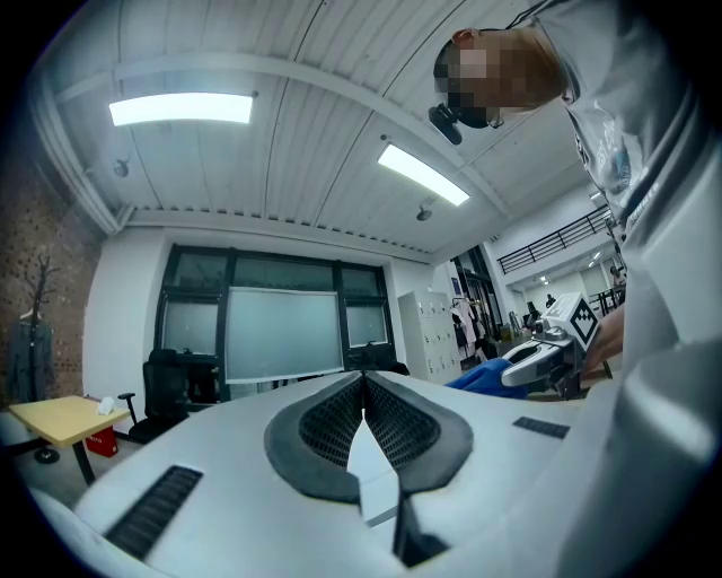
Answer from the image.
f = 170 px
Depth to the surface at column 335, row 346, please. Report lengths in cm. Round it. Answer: Its depth is about 256 centimetres.
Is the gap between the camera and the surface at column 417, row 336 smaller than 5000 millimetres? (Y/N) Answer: Y
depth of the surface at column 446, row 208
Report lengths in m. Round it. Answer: Somewhere near 2.37 metres.
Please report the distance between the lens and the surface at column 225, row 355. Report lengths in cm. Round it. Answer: The surface at column 225, row 355 sits about 174 centimetres away.
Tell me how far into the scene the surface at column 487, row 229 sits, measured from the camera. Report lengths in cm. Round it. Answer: About 262 centimetres from the camera.
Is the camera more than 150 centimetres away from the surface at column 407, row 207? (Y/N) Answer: Y
